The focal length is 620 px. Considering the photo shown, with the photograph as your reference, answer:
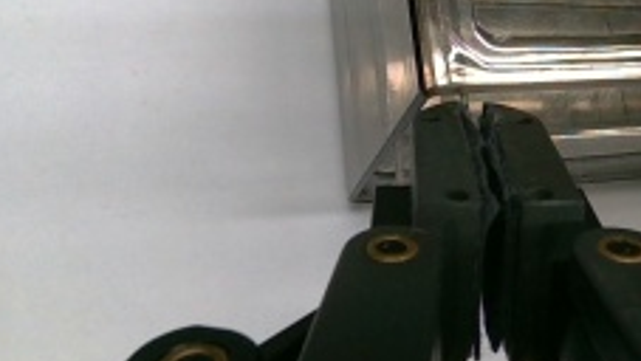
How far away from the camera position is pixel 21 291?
18.7 centimetres

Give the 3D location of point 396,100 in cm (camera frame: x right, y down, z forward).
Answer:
(1.3, -1.3, 10.1)

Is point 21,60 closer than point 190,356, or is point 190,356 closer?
point 190,356

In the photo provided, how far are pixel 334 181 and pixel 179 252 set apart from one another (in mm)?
51

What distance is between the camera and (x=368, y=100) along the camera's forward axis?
0.151 m

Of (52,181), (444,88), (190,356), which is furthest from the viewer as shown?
(52,181)

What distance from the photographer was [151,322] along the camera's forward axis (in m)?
0.188

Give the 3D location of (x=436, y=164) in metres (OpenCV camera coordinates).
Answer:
(0.017, -0.002, 0.089)

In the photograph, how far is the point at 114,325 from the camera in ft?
0.614

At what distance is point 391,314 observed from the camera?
64 mm

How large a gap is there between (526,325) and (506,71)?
4.2cm

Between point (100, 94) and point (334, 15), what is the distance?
3.02 inches

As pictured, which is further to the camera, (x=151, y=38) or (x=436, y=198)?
(x=151, y=38)

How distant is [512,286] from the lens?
0.082m

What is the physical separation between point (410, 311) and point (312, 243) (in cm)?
13.2

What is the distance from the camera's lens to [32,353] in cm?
18.4

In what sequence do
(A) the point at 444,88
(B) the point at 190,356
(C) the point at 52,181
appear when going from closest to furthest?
1. (B) the point at 190,356
2. (A) the point at 444,88
3. (C) the point at 52,181

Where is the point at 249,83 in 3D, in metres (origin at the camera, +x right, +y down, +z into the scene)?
(-0.022, -0.032, 0.205)

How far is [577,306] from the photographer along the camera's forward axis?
0.071 meters

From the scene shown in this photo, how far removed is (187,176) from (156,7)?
0.057 m

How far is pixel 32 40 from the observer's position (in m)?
0.203

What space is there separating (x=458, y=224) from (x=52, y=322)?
0.144 meters
